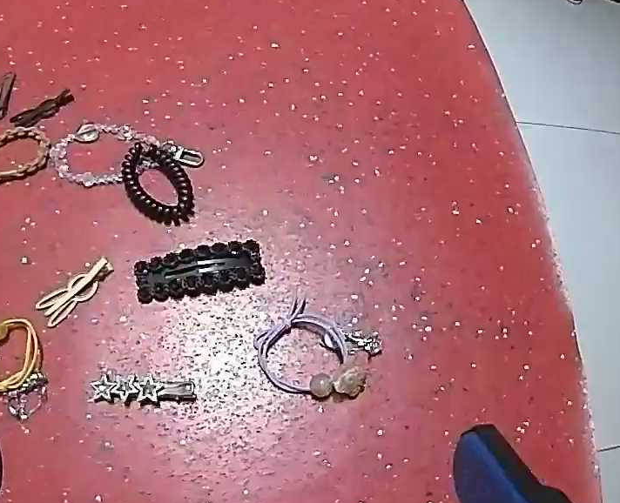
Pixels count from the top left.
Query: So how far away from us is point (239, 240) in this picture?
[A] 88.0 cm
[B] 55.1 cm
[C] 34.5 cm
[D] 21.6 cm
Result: C
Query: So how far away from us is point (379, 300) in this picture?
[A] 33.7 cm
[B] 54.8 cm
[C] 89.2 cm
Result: A
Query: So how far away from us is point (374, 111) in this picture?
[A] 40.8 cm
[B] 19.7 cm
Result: A
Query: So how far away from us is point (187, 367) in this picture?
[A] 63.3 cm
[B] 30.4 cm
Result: B
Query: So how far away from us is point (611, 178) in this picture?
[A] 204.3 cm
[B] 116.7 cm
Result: B
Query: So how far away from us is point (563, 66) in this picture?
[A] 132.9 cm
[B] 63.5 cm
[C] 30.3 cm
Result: A
